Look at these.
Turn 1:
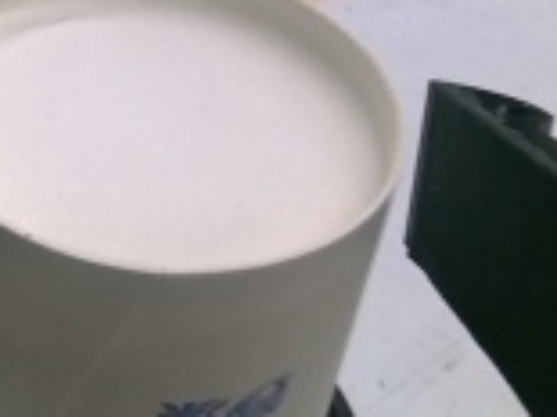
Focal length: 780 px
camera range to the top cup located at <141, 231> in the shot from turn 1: 8.0 cm
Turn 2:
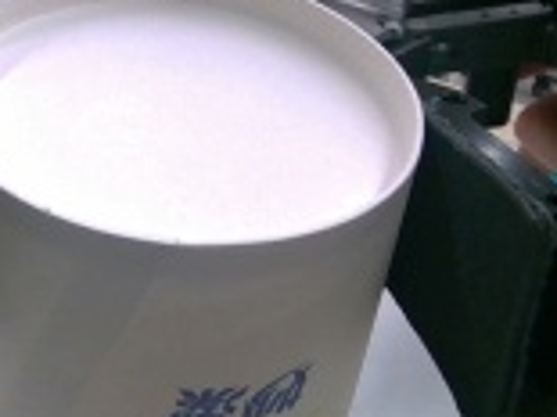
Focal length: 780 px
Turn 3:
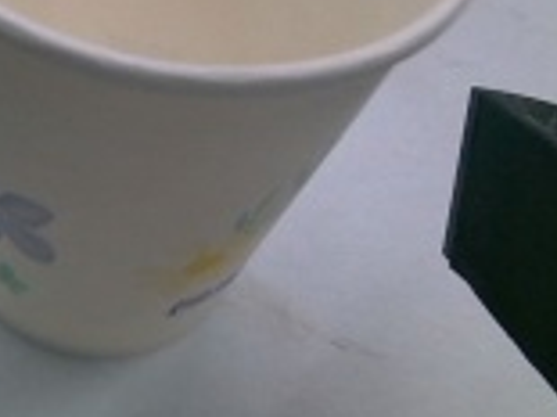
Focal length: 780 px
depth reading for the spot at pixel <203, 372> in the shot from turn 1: 8.1 cm
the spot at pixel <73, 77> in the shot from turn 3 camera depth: 6.7 cm
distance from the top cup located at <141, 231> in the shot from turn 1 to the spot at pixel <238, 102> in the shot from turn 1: 2.5 cm
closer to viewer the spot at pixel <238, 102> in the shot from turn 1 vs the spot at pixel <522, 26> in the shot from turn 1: the spot at pixel <238, 102> in the shot from turn 1
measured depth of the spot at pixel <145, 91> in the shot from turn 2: 9.3 cm
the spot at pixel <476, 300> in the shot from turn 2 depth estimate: 9.0 cm
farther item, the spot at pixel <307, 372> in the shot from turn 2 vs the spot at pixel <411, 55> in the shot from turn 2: the spot at pixel <411, 55> in the shot from turn 2
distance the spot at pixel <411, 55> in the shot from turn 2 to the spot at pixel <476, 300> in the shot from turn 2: 21.0 cm
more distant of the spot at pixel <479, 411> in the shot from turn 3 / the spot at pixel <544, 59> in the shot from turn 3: the spot at pixel <544, 59> in the shot from turn 3
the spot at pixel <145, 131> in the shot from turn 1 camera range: 9.0 cm
